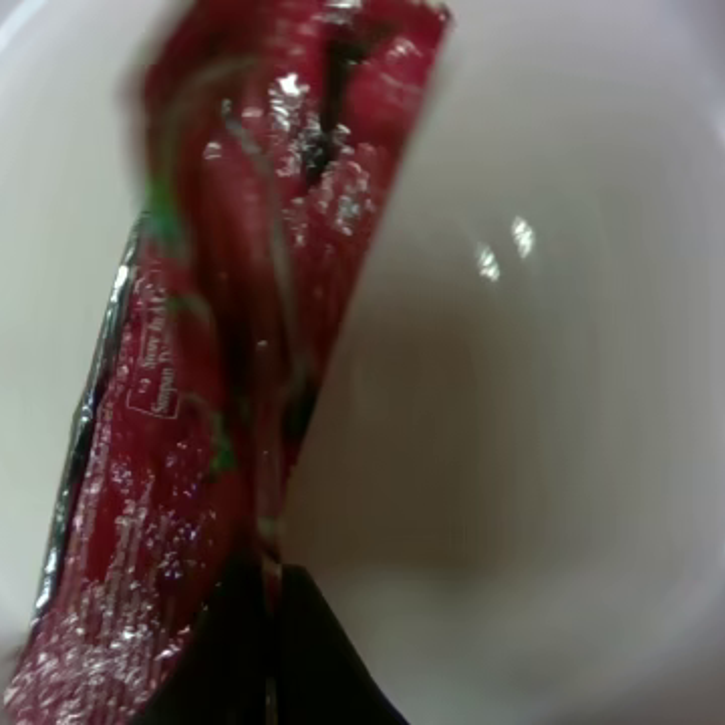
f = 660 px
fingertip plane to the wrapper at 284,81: 0.05 metres
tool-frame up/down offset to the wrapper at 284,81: 0.07 metres up
